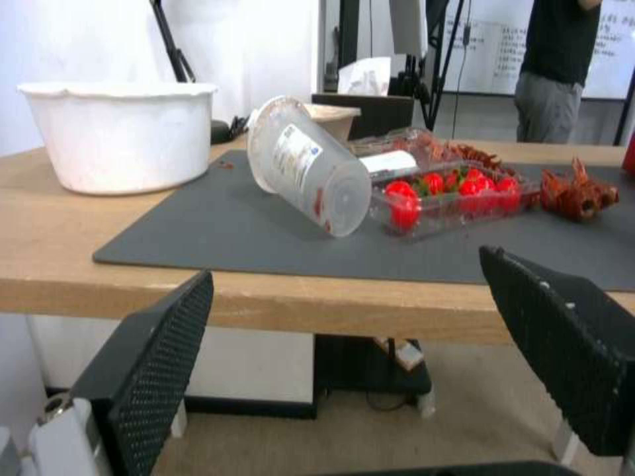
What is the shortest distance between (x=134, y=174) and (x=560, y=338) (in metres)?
0.444

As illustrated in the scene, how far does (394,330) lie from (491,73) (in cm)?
264.9

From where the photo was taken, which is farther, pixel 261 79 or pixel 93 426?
pixel 261 79

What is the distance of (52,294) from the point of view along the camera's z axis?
0.281m

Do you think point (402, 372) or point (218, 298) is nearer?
point (218, 298)

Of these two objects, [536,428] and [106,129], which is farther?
[536,428]

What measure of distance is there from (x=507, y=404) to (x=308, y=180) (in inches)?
49.07

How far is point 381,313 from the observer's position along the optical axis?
0.251 meters

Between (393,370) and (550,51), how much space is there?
1.208m

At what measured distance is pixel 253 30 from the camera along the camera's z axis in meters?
0.780

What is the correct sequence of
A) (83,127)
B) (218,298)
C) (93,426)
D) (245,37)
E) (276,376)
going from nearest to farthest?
(93,426) < (218,298) < (83,127) < (245,37) < (276,376)

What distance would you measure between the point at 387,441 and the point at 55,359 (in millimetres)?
1160

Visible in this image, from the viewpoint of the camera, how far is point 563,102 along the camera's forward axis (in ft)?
4.553

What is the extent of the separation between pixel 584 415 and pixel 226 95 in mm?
868

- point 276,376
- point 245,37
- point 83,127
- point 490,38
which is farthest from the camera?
point 490,38

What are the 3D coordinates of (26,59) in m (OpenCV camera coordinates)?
(-0.766, -0.355, 0.839)

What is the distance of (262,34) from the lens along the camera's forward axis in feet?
2.564

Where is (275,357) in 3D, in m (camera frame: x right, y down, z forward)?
(-0.135, 0.293, 1.060)

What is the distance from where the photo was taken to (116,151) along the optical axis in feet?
1.268

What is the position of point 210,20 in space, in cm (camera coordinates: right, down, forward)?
(-25.9, -40.2, 78.0)

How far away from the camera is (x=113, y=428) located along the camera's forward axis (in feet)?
0.215

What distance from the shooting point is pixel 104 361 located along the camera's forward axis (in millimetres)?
75

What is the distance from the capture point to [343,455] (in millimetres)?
1014
